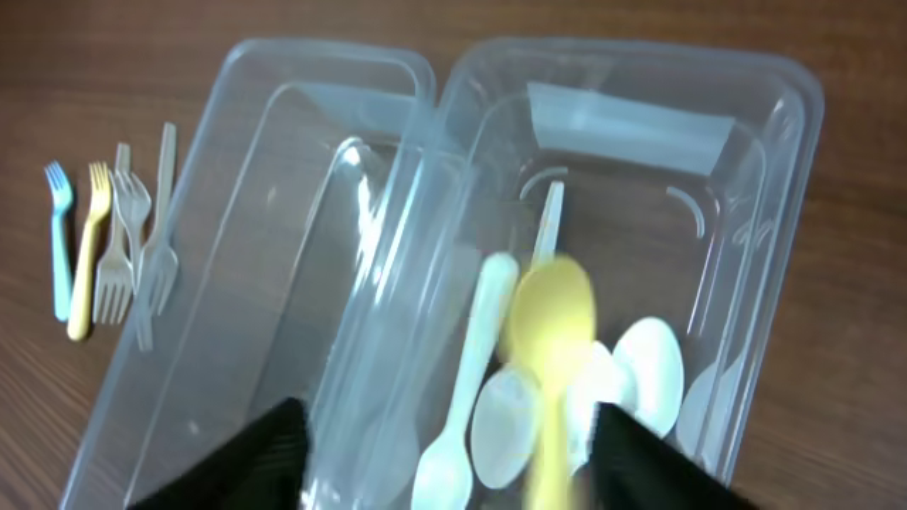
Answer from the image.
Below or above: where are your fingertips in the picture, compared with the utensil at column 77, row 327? below
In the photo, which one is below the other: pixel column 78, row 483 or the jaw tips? pixel column 78, row 483
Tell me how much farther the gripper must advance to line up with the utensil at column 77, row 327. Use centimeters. 25.6 centimetres
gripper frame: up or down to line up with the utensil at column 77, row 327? down
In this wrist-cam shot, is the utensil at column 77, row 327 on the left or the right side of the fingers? left
